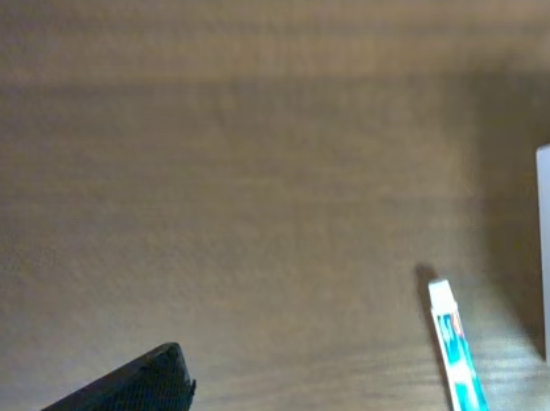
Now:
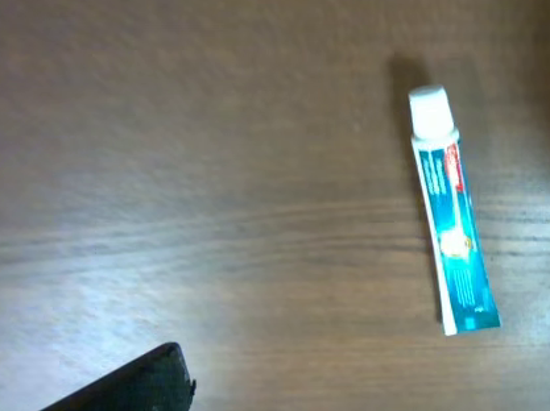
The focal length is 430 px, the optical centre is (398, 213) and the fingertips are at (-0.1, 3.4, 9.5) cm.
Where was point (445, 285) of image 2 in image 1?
[458, 407]
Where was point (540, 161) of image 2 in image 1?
[504, 318]
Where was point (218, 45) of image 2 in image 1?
[324, 263]
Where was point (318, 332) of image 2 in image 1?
out of view
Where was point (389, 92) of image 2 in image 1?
[416, 284]
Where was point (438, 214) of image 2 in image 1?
[450, 353]
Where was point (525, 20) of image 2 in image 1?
[484, 243]
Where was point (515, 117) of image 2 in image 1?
[486, 294]
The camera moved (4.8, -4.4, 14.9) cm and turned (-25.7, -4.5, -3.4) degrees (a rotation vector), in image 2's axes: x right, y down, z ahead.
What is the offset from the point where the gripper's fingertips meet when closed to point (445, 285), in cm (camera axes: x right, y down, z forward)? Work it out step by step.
Same point in image 1: (458, 407)
Lens distortion: small
With the camera's turn undone = (458, 407) rotated by (25.7, 4.5, 3.4) degrees = (481, 207)
Disparity in y = 207 − 285 = -78 px
Pixels from centre = 207 − 213 = -6 px
Depth = (focal length × move down − pixels from centre × move ahead) / disparity = (430 × (-4.4) − (-6) × 14.9) / (-78) = (-1892 − (-89.4)) / (-78) = -1802.6 / (-78) = 23.1 cm
Right of the camera = (x − centre x) × depth / focal length = (445 − 398) × 23.1 / 430 = 2.5 cm
Down from the camera = (y − centre y) × depth / focal length = (285 − 213) × 23.1 / 430 = 3.9 cm
Offset = (right, down, depth) − fingertips = (2.5, 3.9, 23.1) − (-0.1, 3.4, 9.5) = (2.6, 0.5, 13.6) cm
Between the fingers? no
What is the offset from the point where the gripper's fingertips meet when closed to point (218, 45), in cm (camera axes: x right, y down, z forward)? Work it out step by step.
Same point in image 1: (324, 263)
Lens distortion: small
With the camera's turn undone = (324, 263) rotated by (25.7, 4.5, 3.4) degrees = (359, 61)
Disparity in x = 359 − 218 = 141 px
Pixels from centre = 359 − 398 = -39 px
Depth = (focal length × move right − pixels from centre × move ahead) / disparity = (430 × 4.8 − (-39) × 14.9) / 141 = (2064 − (-581.1)) / 141 = 2645.1 / 141 = 18.8 cm
Right of the camera = (x − centre x) × depth / focal length = (218 − 398) × 18.8 / 430 = -7.9 cm
Down from the camera = (y − centre y) × depth / focal length = (45 − 213) × 18.8 / 430 = -7.3 cm
Offset = (right, down, depth) − fingertips = (-7.9, -7.3, 18.8) − (-0.1, 3.4, 9.5) = (-7.8, -10.7, 9.3) cm
Between the fingers? no
